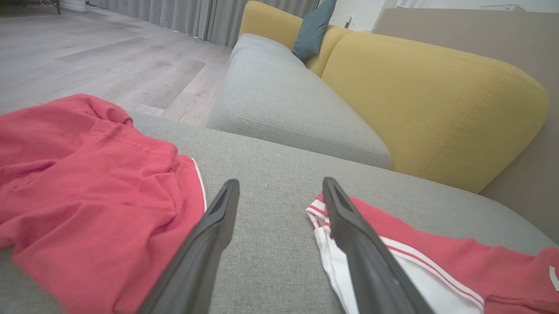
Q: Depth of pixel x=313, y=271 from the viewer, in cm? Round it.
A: 19 cm.
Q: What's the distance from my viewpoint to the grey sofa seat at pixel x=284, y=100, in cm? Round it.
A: 63 cm.
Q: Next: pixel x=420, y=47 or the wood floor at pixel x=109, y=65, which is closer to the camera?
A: Pixel x=420, y=47.
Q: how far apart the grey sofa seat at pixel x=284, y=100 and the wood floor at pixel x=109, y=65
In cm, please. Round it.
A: 139 cm.
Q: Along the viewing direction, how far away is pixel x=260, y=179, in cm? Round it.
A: 27 cm.
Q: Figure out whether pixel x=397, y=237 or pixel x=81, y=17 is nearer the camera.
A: Pixel x=397, y=237.
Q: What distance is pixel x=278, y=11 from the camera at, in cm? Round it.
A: 236 cm.
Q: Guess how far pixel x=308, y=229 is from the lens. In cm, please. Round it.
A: 22 cm.
